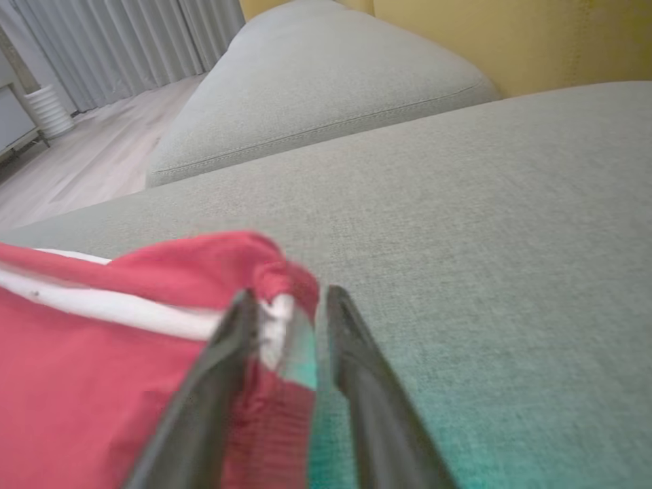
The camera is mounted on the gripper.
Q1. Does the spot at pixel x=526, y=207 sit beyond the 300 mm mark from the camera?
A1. no

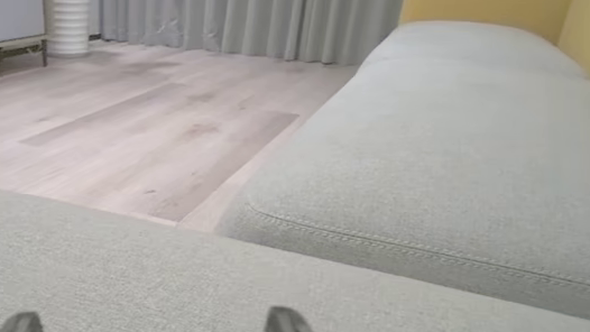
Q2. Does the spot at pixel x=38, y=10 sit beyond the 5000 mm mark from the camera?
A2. no

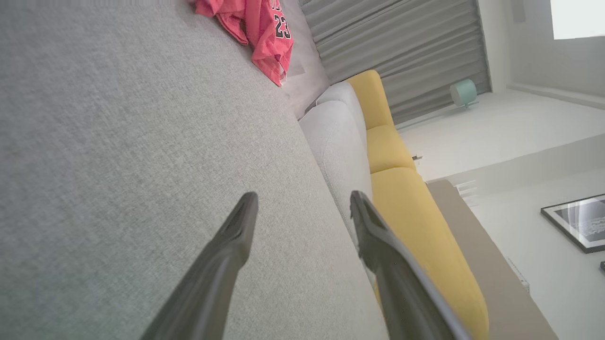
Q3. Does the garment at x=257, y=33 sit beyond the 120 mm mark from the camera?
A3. yes

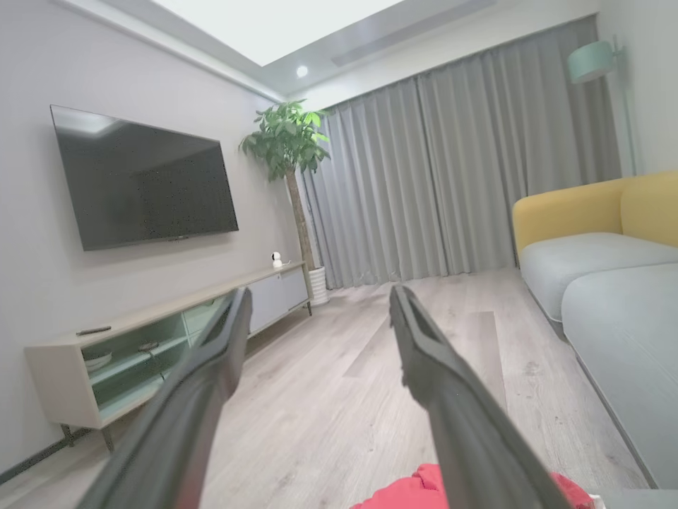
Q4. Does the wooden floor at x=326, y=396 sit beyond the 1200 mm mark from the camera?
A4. yes

